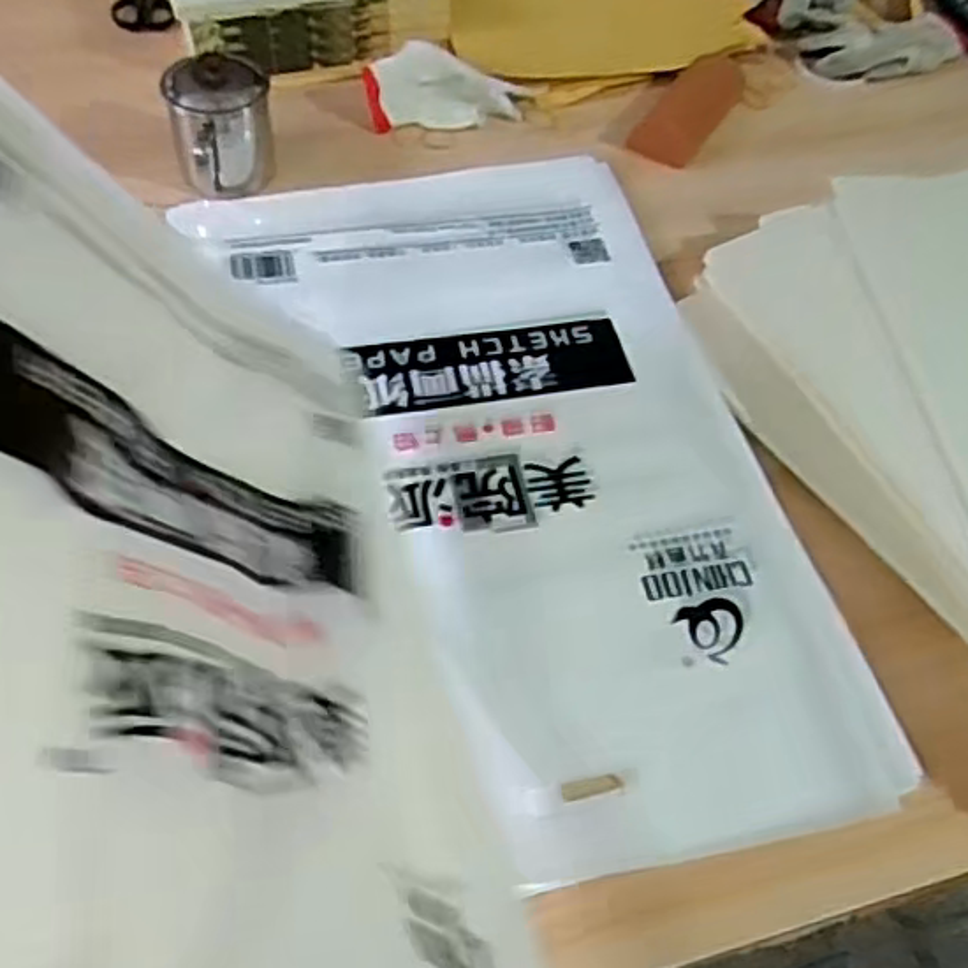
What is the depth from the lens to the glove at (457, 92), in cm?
97.6
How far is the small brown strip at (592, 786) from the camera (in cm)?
61.2
